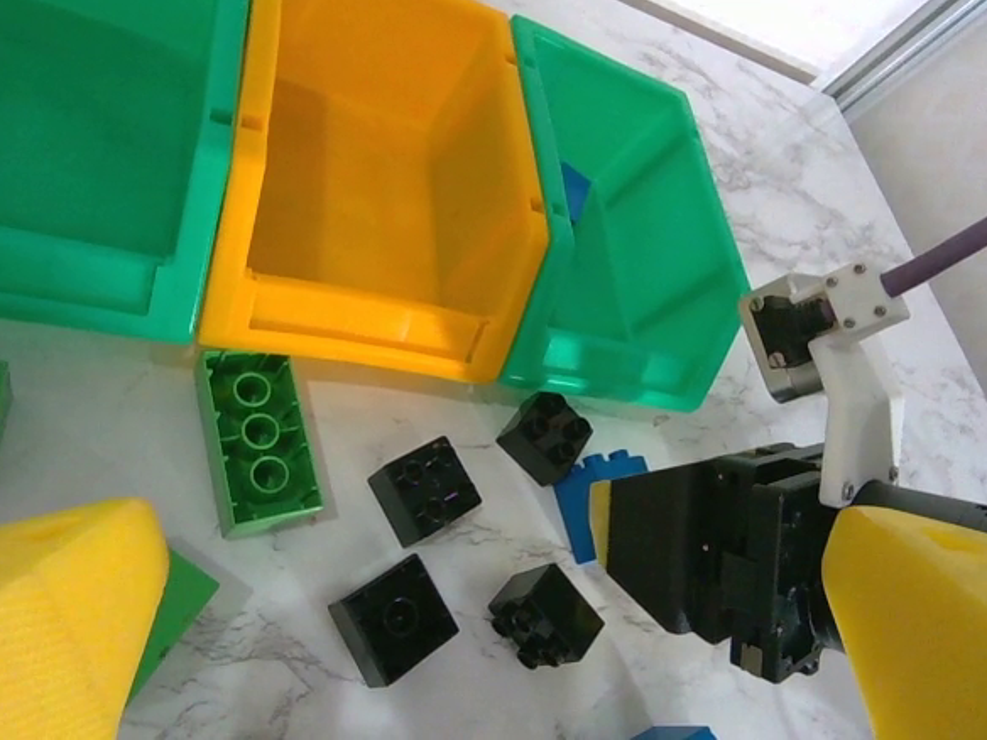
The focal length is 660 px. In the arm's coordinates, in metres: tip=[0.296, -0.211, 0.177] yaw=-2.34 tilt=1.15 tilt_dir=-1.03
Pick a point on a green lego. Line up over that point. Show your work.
Green lego: pixel (266, 487)
Spot straight below the gripper: (239, 650)
Offset right in the picture ≈ -0.004 m
Offset up in the picture ≈ 0.050 m
Picture right, in the arm's axes = (cos(yaw), sin(yaw)) = (cos(-2.34), sin(-2.34)) = (-0.696, -0.718)
Picture up, in the arm's axes = (-sin(yaw), cos(yaw)) = (0.718, -0.696)
Move = offset right × picture right + offset up × picture up = -0.004 × (-0.696, -0.718) + 0.050 × (0.718, -0.696) = (0.039, -0.032) m
New position = tip + move = (0.296, -0.211) + (0.039, -0.032) = (0.335, -0.243) m
Length of the move = √(0.039² + (-0.032)²) = 0.050 m
Already lined up (within 0.02 m)? 0.050 ≥ 0.02, so no
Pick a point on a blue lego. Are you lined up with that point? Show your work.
Blue lego: pixel (570, 504)
Spot straight below the gripper: (239, 650)
Offset right in the picture ≈ 0.131 m
Offset up in the picture ≈ 0.069 m
Picture right, in the arm's axes = (cos(yaw), sin(yaw)) = (cos(-2.34), sin(-2.34)) = (-0.696, -0.718)
Picture up, in the arm's axes = (-sin(yaw), cos(yaw)) = (0.718, -0.696)
Move = offset right × picture right + offset up × picture up = 0.131 × (-0.696, -0.718) + 0.069 × (0.718, -0.696) = (-0.042, -0.142) m
New position = tip + move = (0.296, -0.211) + (-0.042, -0.142) = (0.254, -0.353) m
Length of the move = √((-0.042)² + (-0.142)²) = 0.148 m
Lined up (within 0.02 m)? 0.148 ≥ 0.02, so no
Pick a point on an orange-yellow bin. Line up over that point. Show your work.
Orange-yellow bin: pixel (382, 237)
Spot straight below the gripper: (239, 650)
Offset right in the picture ≈ 0.028 m
Offset up in the picture ≈ 0.185 m
Picture right, in the arm's axes = (cos(yaw), sin(yaw)) = (cos(-2.34), sin(-2.34)) = (-0.696, -0.718)
Picture up, in the arm's axes = (-sin(yaw), cos(yaw)) = (0.718, -0.696)
Move = offset right × picture right + offset up × picture up = 0.028 × (-0.696, -0.718) + 0.185 × (0.718, -0.696) = (0.113, -0.149) m
New position = tip + move = (0.296, -0.211) + (0.113, -0.149) = (0.409, -0.360) m
Length of the move = √(0.113² + (-0.149)²) = 0.187 m
Already lined up (within 0.02 m)? 0.187 ≥ 0.02, so no
